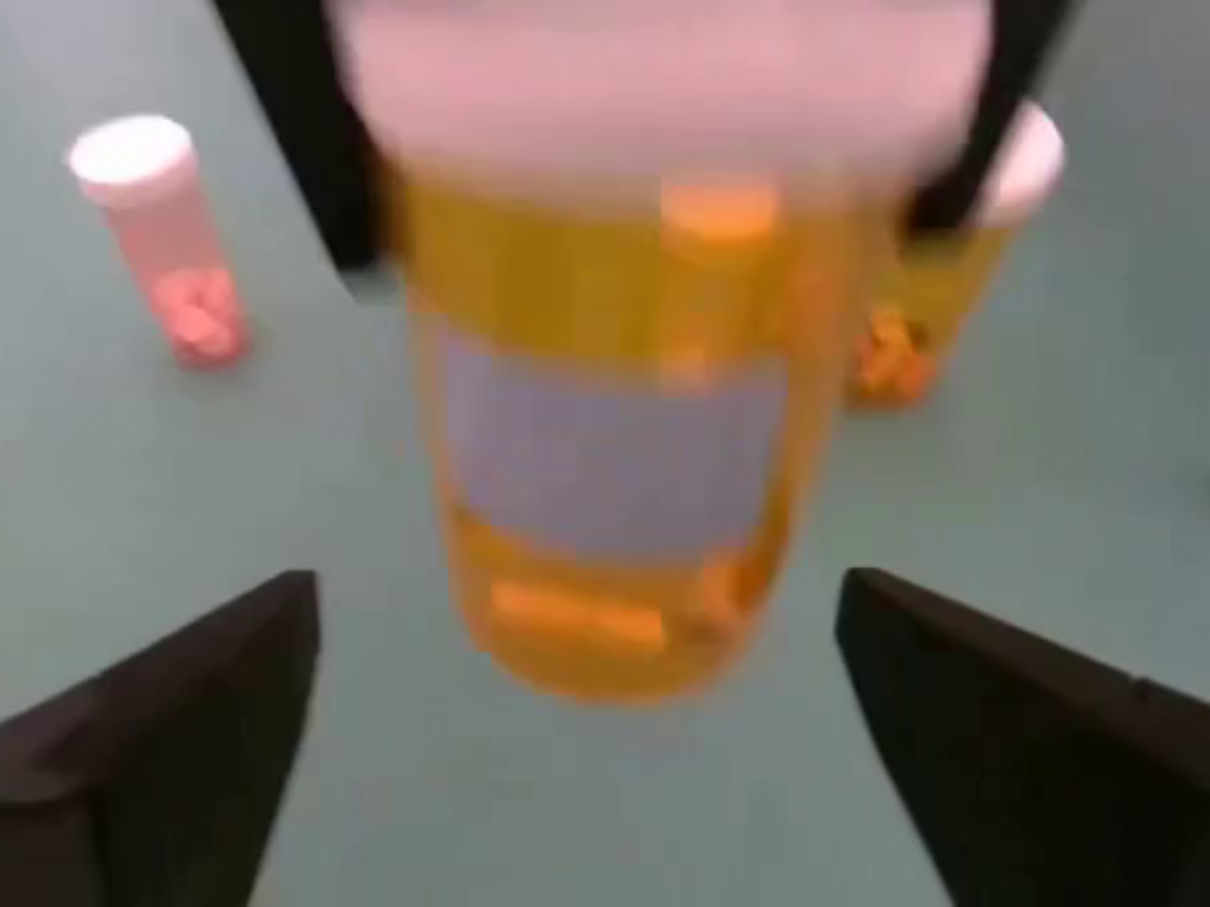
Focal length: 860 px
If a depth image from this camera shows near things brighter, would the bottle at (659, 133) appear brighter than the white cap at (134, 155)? yes
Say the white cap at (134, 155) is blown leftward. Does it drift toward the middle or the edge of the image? the edge
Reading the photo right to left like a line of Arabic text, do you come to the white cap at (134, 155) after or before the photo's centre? after
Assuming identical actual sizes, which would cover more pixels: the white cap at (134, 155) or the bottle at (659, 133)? the bottle
